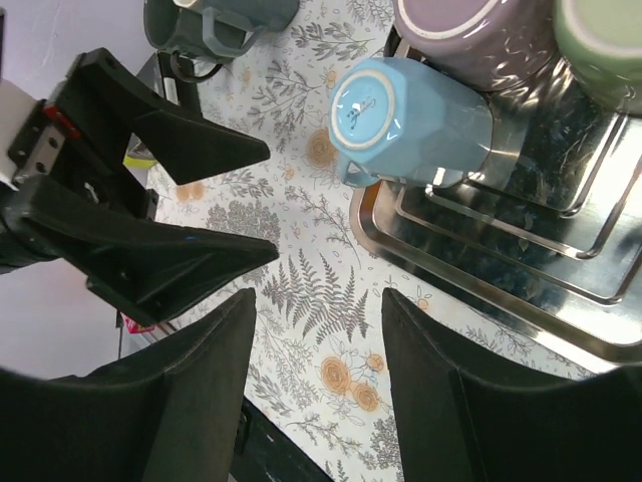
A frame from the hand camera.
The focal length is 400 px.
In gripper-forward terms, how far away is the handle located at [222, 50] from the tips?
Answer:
29.7 centimeters
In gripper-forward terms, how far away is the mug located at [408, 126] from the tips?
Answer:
11.6 centimeters
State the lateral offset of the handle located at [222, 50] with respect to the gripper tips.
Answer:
9.4 centimeters to the left
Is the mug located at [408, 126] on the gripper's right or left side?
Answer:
Right
